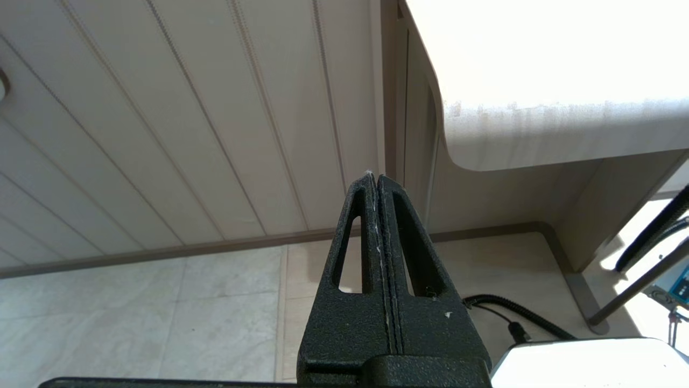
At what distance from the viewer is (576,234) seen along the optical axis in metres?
0.97

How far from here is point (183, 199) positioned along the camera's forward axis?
104.5 centimetres

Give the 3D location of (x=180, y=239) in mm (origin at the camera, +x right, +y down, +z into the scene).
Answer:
(-596, 138, 1244)

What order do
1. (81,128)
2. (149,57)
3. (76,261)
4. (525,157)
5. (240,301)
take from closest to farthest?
1. (525,157)
2. (149,57)
3. (81,128)
4. (240,301)
5. (76,261)

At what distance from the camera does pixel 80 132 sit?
31.66 inches

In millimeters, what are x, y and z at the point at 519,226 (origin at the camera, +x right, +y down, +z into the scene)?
(527, 78, 1067)

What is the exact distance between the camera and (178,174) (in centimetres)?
95.1

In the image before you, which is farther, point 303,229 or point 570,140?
point 303,229

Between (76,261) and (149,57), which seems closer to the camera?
(149,57)

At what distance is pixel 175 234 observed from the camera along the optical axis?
1.21m

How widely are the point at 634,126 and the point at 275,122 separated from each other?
681 mm

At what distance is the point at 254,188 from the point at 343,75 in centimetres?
45.9

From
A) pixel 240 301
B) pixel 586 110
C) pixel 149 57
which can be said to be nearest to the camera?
pixel 586 110

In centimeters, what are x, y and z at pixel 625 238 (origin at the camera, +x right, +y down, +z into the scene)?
(77.8, 10.4, 97.0)

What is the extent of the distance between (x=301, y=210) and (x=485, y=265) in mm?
587

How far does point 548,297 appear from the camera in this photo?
94.8cm

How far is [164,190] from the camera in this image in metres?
1.00

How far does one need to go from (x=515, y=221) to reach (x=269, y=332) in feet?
2.74

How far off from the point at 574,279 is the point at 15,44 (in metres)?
1.36

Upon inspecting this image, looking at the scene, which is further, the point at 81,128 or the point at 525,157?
the point at 81,128

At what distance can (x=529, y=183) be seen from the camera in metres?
0.92

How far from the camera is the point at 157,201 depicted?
3.436ft

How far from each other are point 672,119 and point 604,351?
0.47 meters
